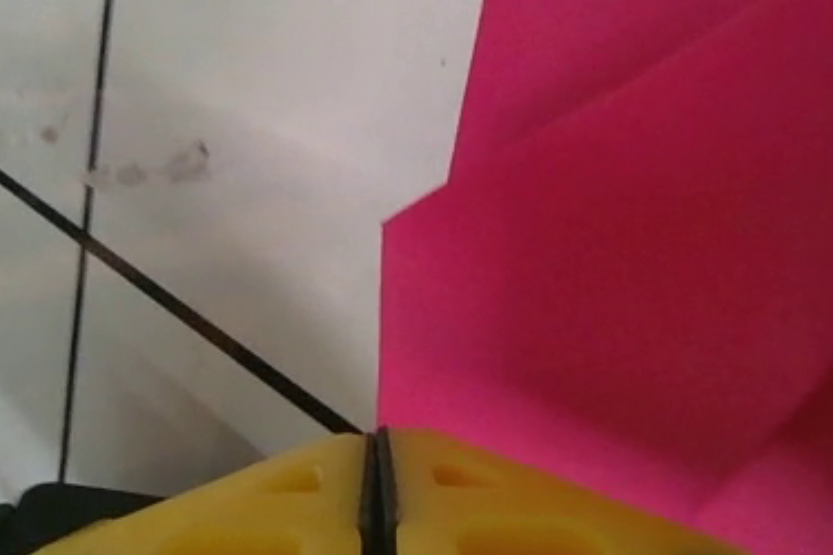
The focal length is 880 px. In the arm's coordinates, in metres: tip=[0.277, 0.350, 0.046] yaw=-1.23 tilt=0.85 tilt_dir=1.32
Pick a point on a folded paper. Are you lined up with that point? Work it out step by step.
Folded paper: pixel (762, 168)
Going straight down, the gripper lands at: (541, 406)
Error right in the picture ≈ 0.029 m
Error up in the picture ≈ 0.032 m
Picture right, in the arm's axes = (cos(yaw), sin(yaw)) = (cos(-1.23), sin(-1.23)) = (0.334, -0.942)
Picture up, in the arm's axes = (-sin(yaw), cos(yaw)) = (0.942, 0.334)
Move = error right × picture right + error up × picture up = 0.029 × (0.334, -0.942) + 0.032 × (0.942, 0.334) = (0.040, -0.017) m
Target = tip + move = (0.277, 0.350) + (0.040, -0.017) = (0.317, 0.333) m
Distance to move = √(0.040² + (-0.017)²) = 0.043 m
Lined up (within 0.02 m)? 0.043 ≥ 0.02, so no
